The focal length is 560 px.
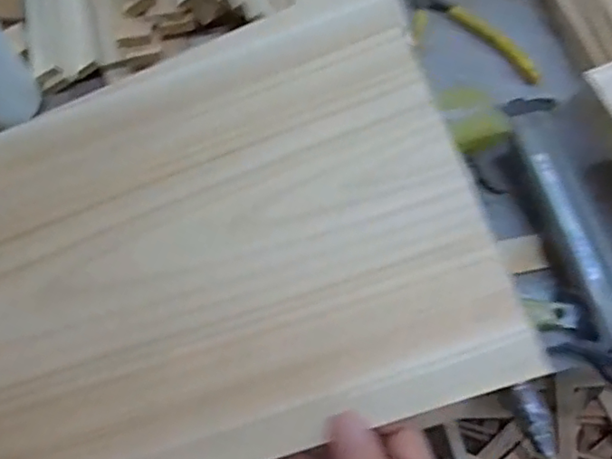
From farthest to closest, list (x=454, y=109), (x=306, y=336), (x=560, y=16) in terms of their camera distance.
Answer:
(x=560, y=16)
(x=454, y=109)
(x=306, y=336)

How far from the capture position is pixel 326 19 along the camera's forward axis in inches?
13.03

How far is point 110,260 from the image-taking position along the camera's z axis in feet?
0.989

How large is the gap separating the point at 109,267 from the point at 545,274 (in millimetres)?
317

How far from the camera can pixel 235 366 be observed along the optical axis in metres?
0.295

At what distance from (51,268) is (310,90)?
0.174 meters

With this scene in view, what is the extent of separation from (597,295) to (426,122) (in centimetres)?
19.3

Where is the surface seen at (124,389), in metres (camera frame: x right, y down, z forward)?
(-0.098, 0.086, 0.291)

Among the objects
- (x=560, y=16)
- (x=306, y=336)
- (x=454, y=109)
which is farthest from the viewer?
(x=560, y=16)

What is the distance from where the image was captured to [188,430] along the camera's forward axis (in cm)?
28.8

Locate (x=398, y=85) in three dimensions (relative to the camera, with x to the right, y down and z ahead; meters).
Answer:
(0.050, -0.079, 0.320)

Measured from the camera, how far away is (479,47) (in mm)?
514

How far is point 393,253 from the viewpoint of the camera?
0.305 meters

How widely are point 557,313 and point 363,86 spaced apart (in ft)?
0.686

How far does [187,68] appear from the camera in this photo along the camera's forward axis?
0.319 meters

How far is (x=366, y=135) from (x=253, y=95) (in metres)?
0.067

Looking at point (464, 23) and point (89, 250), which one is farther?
point (464, 23)

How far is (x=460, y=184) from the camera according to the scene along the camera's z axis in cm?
31.1

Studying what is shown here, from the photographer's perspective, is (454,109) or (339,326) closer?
(339,326)

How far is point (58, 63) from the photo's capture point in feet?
1.458

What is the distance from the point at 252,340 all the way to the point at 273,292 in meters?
0.028

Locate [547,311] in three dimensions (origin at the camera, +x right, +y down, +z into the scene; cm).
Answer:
(16.4, 5.8, 39.5)

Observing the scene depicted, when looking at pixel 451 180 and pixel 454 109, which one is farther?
pixel 454 109
